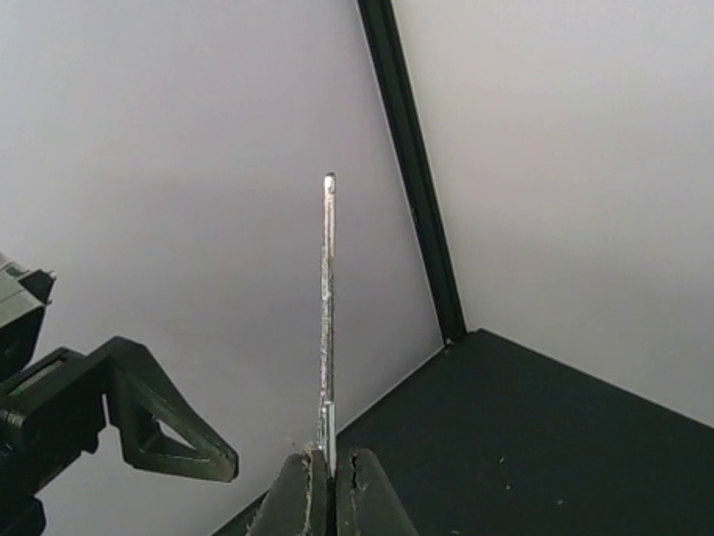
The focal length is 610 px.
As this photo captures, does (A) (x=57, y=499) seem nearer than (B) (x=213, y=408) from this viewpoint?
Yes

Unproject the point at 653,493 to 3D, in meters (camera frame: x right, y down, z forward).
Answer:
(0.316, 0.240, 0.670)

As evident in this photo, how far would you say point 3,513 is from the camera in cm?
25.2

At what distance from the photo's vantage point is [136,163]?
630mm

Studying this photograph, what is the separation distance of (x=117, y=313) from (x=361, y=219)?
0.35m

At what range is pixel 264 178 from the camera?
28.75 inches

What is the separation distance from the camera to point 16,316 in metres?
0.22

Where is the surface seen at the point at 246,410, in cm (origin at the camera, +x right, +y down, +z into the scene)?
(-14.7, 18.8, 80.1)

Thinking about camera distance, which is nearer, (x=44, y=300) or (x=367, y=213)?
(x=44, y=300)

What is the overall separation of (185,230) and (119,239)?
0.07 metres

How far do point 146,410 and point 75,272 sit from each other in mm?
380

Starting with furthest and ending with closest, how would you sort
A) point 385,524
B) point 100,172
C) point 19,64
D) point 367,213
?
point 367,213 > point 100,172 > point 19,64 > point 385,524

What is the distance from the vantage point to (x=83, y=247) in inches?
24.32

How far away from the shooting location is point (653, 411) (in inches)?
29.82

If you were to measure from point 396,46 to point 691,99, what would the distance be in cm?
35.6

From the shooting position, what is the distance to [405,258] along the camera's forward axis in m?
0.91

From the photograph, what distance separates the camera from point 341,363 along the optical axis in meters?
0.89

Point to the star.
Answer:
(327, 300)
